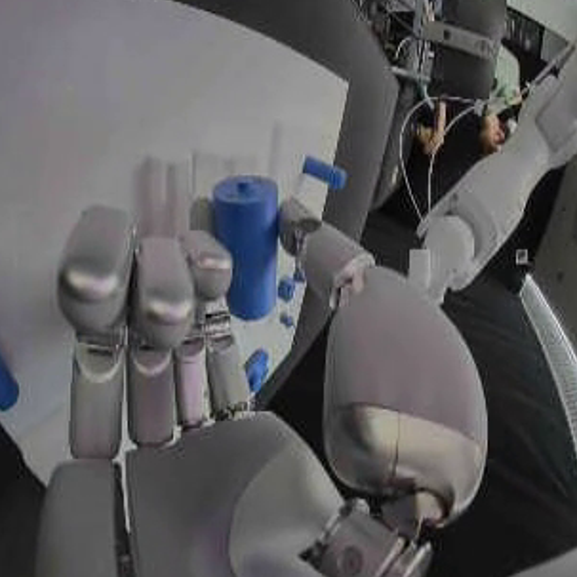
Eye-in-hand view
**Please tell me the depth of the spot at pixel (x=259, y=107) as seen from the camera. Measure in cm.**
About 17 centimetres.

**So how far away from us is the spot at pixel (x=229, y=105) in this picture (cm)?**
About 14 centimetres.

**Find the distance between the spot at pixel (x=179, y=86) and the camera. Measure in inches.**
About 4 inches.

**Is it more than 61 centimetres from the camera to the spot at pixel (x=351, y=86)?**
No.

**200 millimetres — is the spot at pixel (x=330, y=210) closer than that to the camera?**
No.

